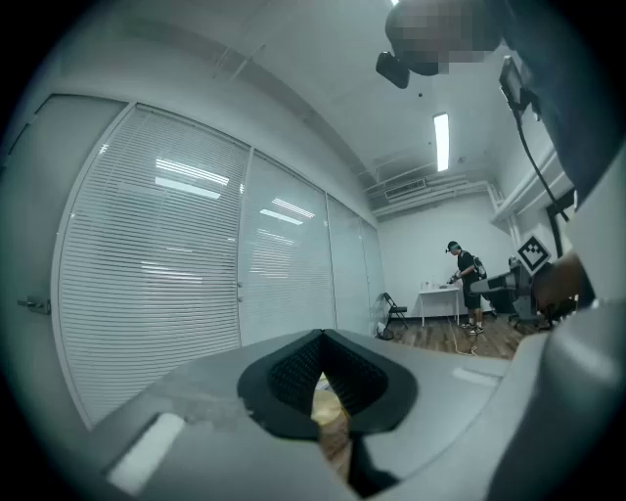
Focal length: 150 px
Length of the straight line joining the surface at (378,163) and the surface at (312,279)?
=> 9.0 feet
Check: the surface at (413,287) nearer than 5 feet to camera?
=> no
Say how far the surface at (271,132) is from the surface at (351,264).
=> 7.2 feet
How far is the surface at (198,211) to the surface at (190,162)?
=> 1.2 feet
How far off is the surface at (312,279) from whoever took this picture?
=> 5.2 feet
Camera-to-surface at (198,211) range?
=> 2.6 feet
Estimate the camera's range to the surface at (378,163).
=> 8.8 feet
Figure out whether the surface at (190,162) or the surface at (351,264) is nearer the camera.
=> the surface at (190,162)
